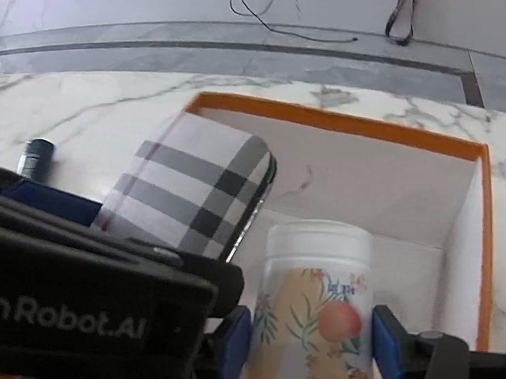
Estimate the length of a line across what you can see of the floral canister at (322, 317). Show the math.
Physical size ≈ 3.9 cm
Edge pixels: (254, 317), (369, 317)
Size in the image = 369 − 254 = 115 px
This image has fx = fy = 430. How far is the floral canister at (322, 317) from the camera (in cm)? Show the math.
Distance = focal length × physical size / size in the image = 430 × 3.9 / 115 = 14.6 cm
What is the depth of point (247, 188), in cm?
14.4
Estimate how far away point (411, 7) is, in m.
1.439
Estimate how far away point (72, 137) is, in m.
0.450
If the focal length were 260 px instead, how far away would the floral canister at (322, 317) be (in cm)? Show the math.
Distance = focal length × physical size / size in the image = 260 × 3.9 / 115 = 8.8 cm
